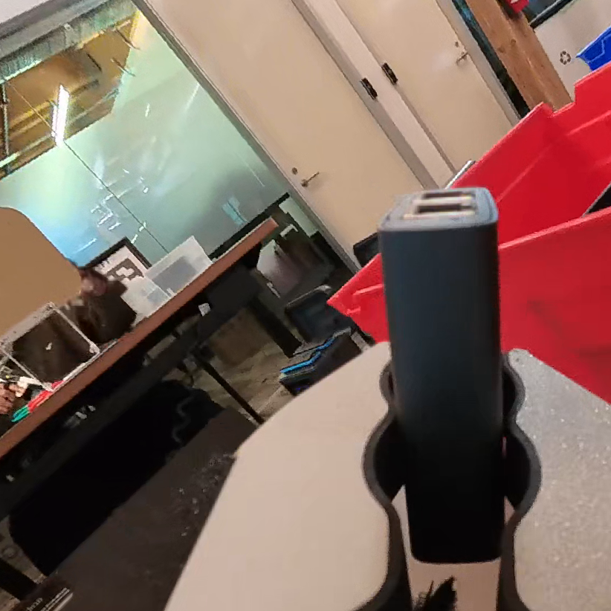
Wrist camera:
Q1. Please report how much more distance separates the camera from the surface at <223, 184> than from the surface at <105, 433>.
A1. 8.5ft.

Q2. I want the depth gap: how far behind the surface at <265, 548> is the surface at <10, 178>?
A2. 12.4ft.

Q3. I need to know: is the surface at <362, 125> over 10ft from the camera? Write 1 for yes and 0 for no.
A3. 1

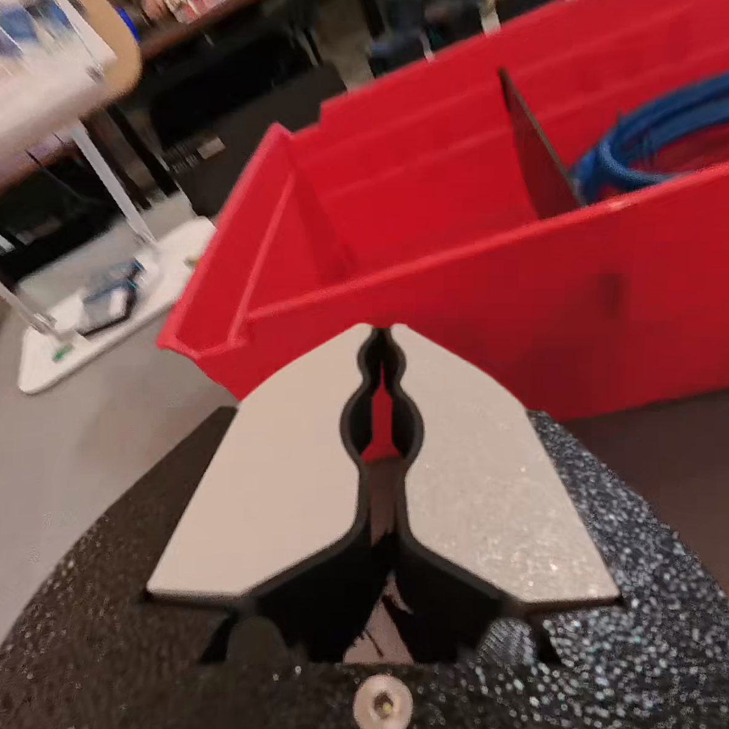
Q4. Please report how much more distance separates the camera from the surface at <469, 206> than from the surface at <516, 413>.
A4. 0.8ft.

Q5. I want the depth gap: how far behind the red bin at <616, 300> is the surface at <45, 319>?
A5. 1.1ft.

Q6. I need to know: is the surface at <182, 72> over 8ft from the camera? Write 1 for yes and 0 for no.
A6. 0

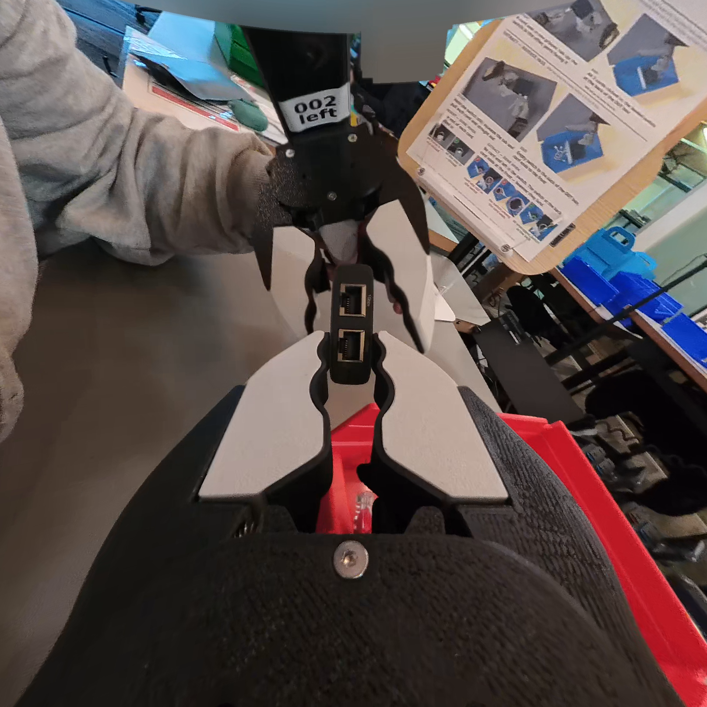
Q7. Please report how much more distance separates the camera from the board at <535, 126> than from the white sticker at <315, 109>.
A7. 0.9ft.

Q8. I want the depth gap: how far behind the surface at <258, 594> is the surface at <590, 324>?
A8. 5.1ft.

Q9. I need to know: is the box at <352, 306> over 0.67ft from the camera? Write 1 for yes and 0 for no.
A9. 0

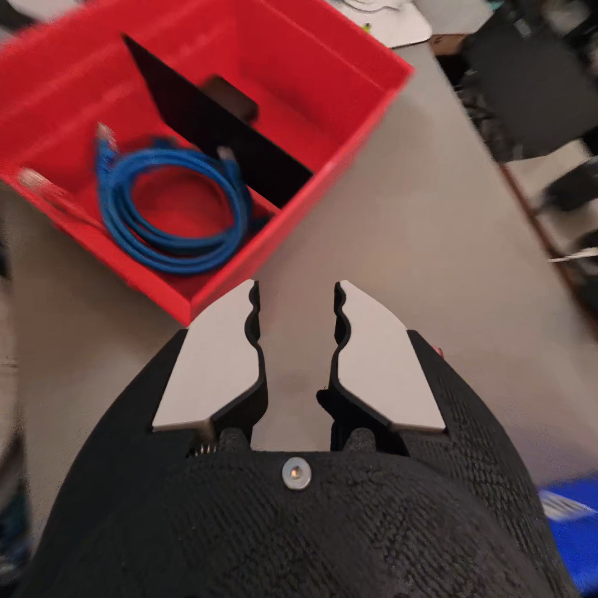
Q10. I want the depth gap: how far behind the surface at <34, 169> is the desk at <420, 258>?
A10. 0.3ft.

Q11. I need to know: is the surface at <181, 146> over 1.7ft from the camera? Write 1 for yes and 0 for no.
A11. 0

